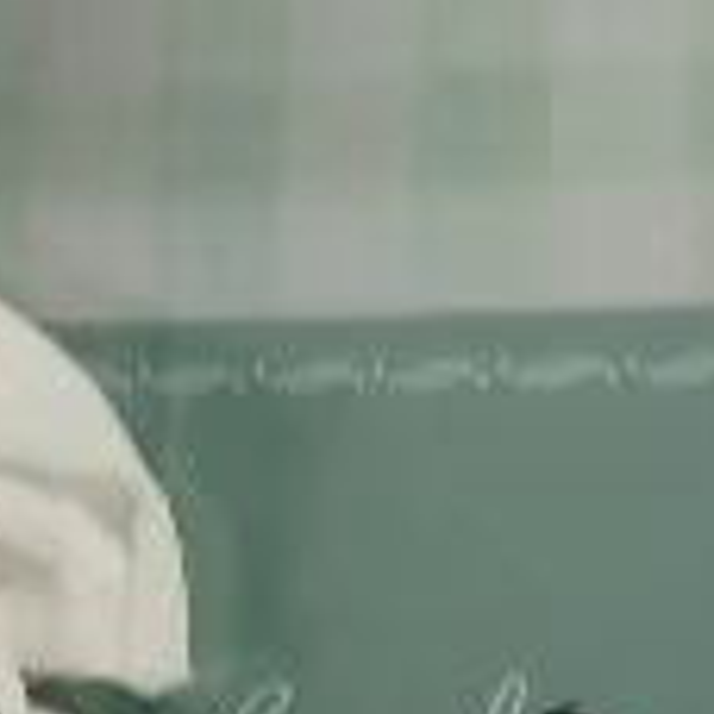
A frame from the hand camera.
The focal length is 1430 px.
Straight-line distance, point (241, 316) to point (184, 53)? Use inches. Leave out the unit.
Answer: 3.5
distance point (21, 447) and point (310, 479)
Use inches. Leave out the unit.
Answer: 3.3
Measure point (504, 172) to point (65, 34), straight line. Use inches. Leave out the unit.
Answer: 5.8
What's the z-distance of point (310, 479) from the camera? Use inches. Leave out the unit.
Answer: 15.6
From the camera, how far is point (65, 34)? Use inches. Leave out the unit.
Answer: 17.9
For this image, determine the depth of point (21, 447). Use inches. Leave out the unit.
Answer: 16.1
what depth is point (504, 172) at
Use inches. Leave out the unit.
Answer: 16.4
